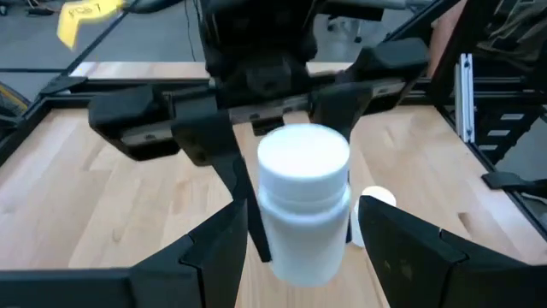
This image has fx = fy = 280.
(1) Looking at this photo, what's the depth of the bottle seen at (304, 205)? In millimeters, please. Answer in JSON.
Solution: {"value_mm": 99}
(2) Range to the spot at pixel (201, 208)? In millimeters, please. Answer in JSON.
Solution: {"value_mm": 356}
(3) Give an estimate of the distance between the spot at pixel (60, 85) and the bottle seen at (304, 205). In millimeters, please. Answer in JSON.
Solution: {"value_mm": 600}
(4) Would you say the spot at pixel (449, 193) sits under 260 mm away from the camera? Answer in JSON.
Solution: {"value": false}
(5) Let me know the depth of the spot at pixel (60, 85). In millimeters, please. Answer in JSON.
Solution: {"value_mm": 509}
